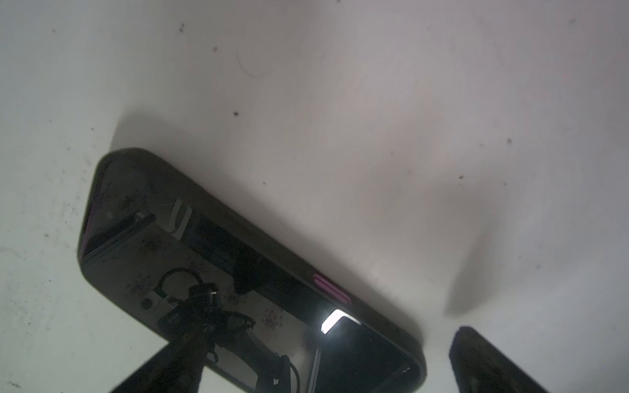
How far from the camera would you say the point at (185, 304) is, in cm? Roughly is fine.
Around 12 cm
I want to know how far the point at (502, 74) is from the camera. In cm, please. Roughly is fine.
Around 7 cm
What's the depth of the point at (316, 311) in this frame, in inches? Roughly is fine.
Around 4 in
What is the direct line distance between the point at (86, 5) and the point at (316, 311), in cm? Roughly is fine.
Around 13 cm
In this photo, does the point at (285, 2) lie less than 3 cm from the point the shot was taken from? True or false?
False
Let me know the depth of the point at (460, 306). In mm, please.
Around 102 mm
